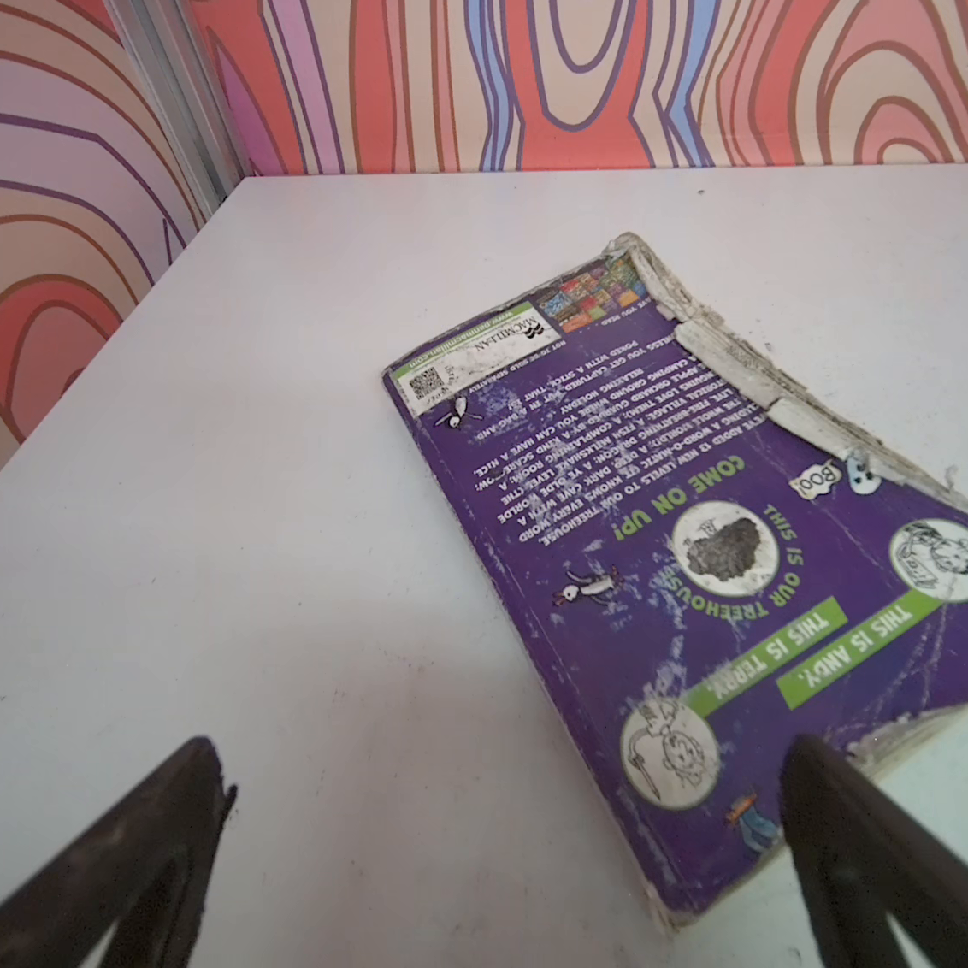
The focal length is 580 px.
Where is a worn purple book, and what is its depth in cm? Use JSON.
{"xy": [698, 520], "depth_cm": 17.6}
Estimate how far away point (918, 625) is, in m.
0.15
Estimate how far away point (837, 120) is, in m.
0.37
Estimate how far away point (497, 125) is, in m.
0.40
